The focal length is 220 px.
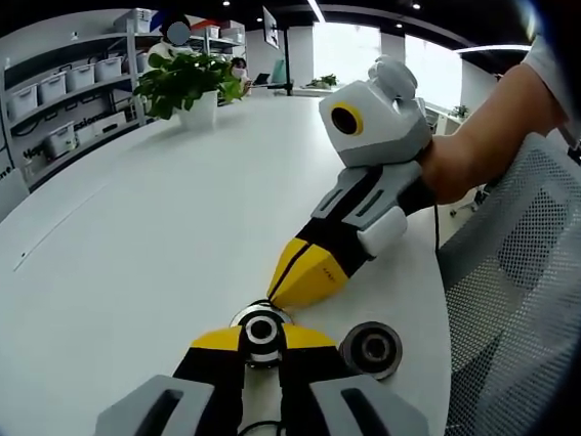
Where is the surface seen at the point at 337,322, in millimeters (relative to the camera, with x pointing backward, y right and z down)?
(-142, 35, 75)

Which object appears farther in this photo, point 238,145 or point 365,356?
point 238,145

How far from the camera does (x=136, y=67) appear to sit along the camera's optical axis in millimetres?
1399

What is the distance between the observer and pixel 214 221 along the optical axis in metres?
0.236

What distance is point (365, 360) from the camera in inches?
4.00

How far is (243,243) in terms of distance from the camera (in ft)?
0.683

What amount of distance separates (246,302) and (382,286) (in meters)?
0.114

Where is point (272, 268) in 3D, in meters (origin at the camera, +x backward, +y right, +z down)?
(-0.183, -0.016, 0.044)

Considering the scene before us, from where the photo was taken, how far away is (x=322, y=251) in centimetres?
13.3

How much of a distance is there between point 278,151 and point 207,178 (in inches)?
6.15

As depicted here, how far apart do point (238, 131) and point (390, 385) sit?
2.072 ft

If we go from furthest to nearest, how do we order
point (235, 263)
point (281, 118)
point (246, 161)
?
point (281, 118) > point (246, 161) > point (235, 263)

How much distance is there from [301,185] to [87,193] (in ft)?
1.500

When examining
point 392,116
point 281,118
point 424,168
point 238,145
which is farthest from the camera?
point 281,118

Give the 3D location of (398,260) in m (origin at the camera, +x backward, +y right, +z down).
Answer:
(-0.192, 0.106, 0.040)

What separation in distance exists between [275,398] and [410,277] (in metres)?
0.152

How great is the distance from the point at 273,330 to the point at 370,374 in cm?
6.5

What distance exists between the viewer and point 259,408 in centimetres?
9.1

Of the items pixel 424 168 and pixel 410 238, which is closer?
pixel 424 168

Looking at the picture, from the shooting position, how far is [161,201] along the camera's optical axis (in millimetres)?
275

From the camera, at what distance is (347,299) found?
15.9 centimetres

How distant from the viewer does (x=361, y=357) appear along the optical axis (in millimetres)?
103
